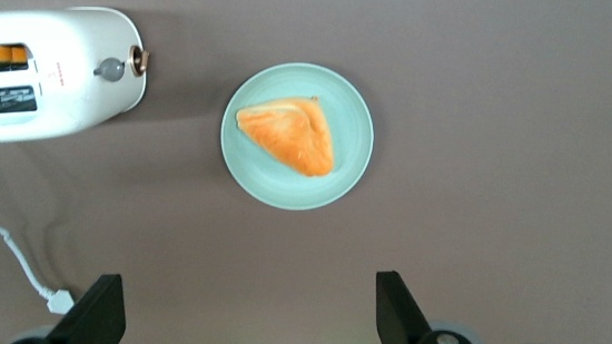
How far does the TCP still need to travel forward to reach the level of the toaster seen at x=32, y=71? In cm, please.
Approx. 27.1 cm.
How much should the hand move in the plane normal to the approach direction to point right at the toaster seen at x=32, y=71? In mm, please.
Left: 234 mm / up: 68 mm.
